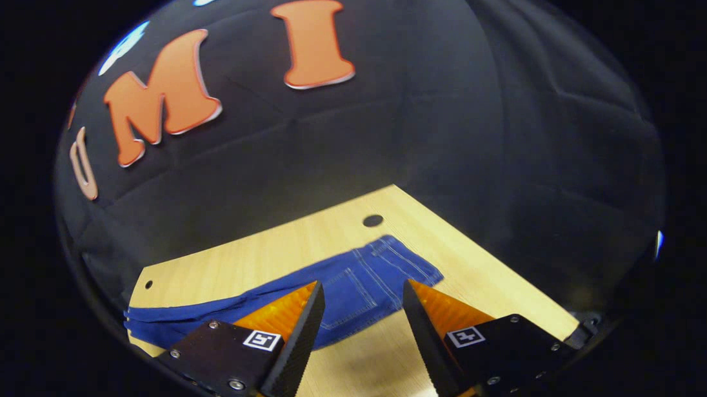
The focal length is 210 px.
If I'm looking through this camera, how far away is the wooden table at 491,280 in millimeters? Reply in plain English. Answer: Depth: 277 millimetres.
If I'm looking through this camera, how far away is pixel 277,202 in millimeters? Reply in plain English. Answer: Depth: 540 millimetres.
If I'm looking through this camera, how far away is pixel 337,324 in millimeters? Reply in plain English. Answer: Depth: 258 millimetres.
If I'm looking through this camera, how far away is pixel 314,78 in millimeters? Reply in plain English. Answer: Depth: 391 millimetres.
